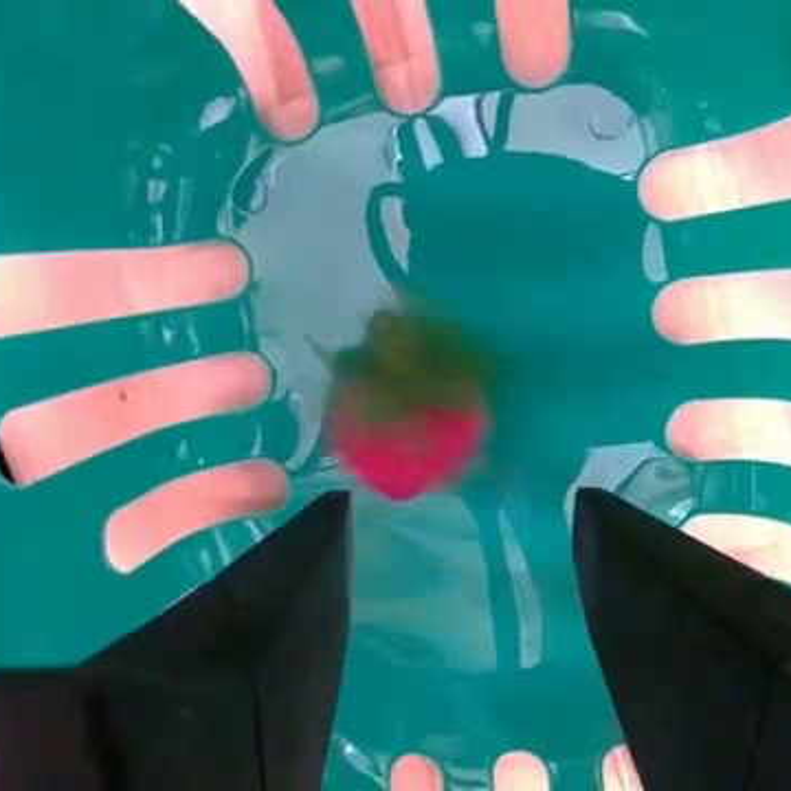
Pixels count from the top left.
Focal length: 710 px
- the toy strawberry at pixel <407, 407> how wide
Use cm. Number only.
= 3.7
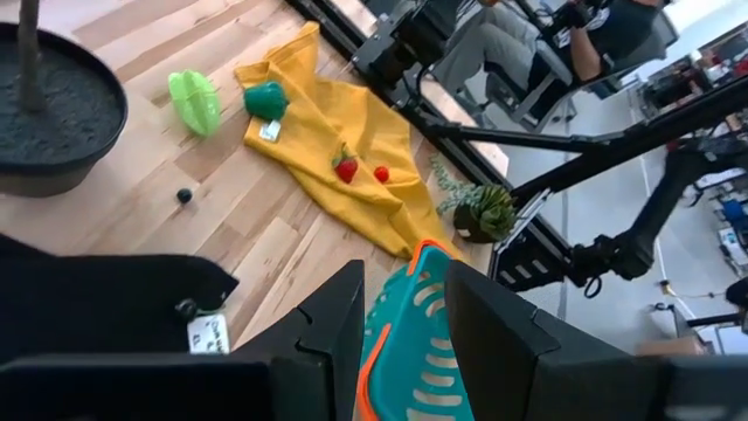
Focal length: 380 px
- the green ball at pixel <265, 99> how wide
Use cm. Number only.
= 5.5
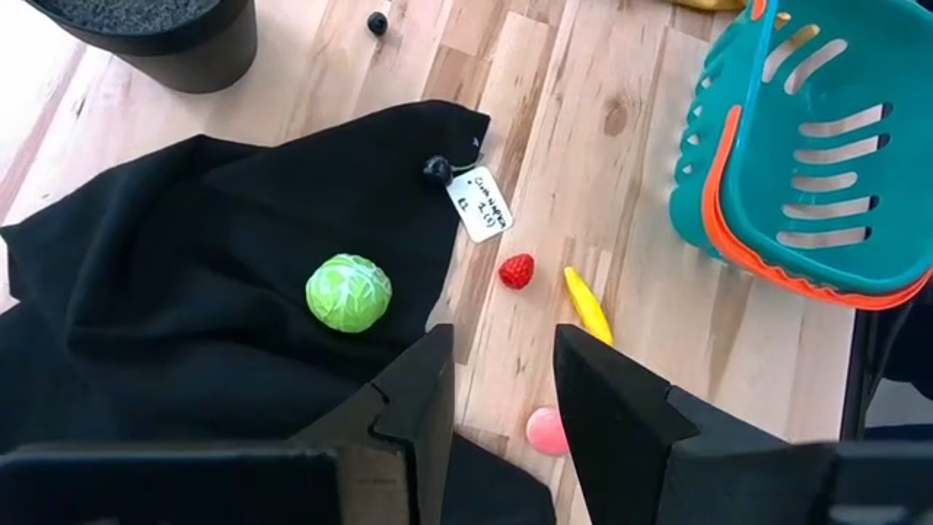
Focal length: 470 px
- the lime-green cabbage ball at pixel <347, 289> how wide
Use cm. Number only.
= 4.8
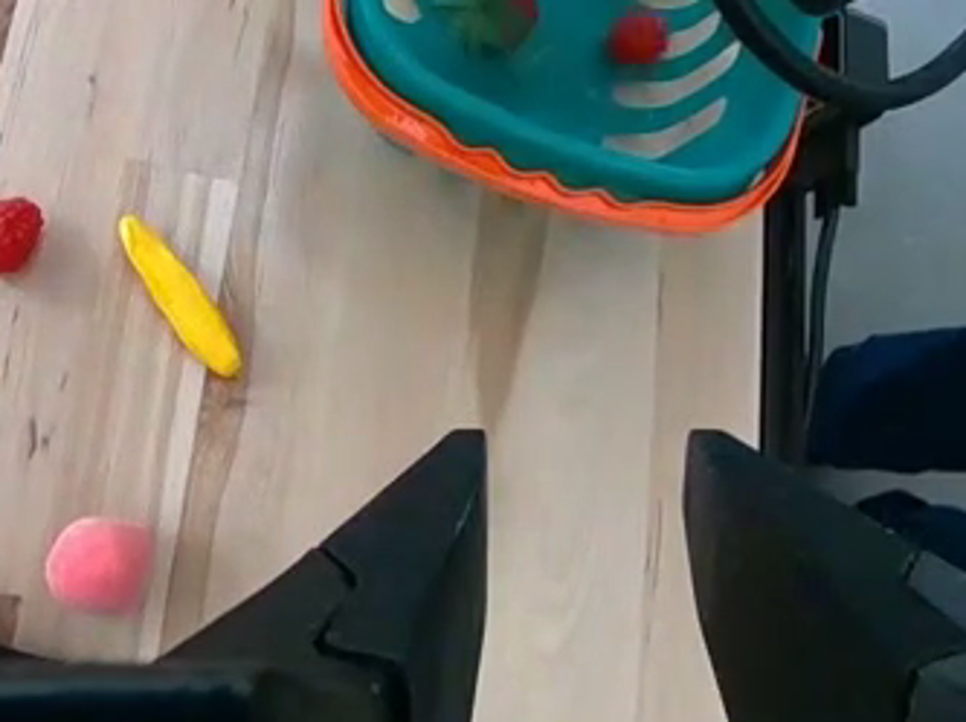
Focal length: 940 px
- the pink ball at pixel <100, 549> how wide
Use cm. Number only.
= 3.1
